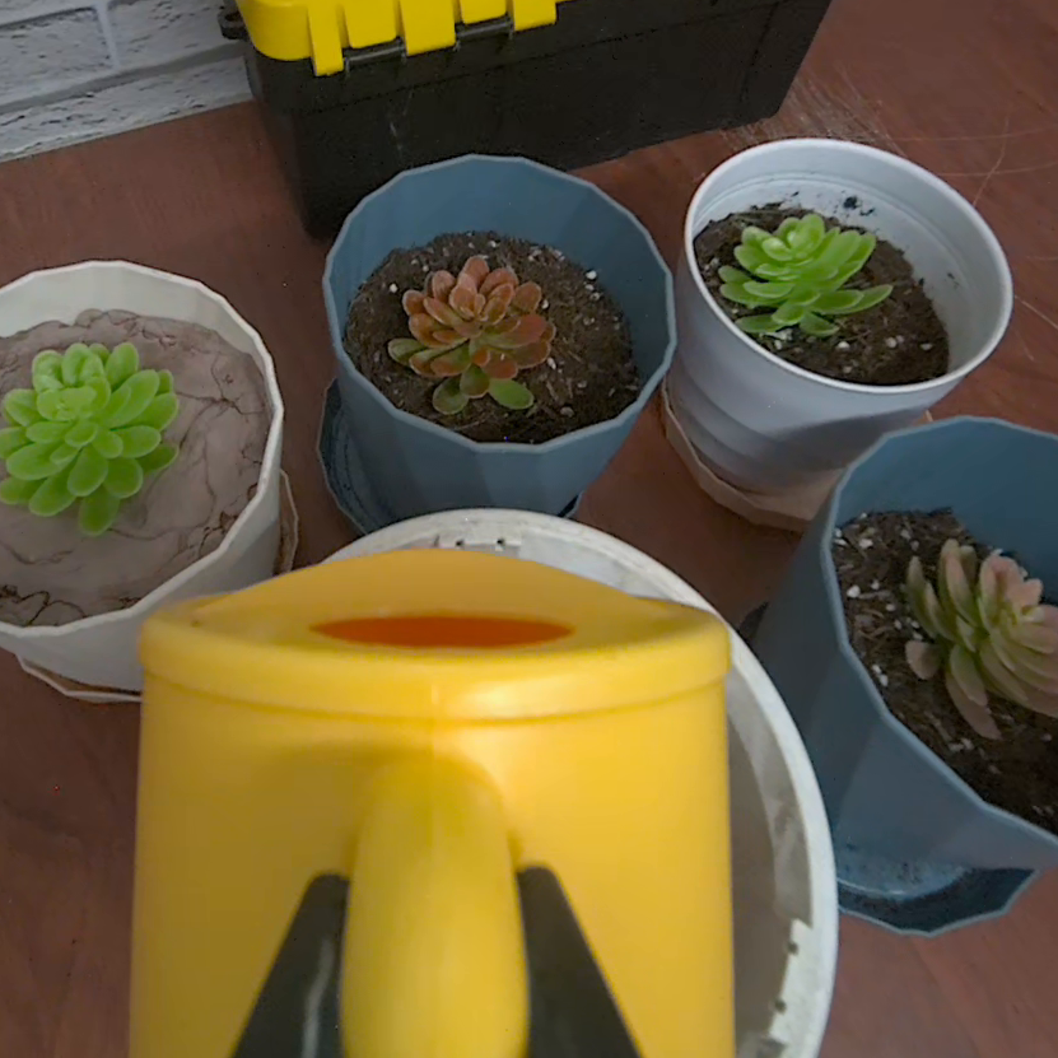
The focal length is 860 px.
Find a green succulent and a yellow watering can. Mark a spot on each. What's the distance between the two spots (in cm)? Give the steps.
Green succulent: pixel (85, 443), depth ≈ 28.9 cm
Yellow watering can: pixel (433, 926), depth ≈ 6.1 cm
Offset across the image ≈ 12.0 cm
Depth offset = 28.9 - 6.1 = 22.8 cm
Distance = sqrt(offset across the image^2 + depth offset^2) = sqrt(12.0^2 + 22.8^2) = 25.8 cm
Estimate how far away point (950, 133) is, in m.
0.58
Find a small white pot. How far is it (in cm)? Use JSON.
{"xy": [85, 656], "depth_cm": 28.7}
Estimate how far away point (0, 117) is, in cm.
55.6
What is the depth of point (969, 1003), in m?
0.33
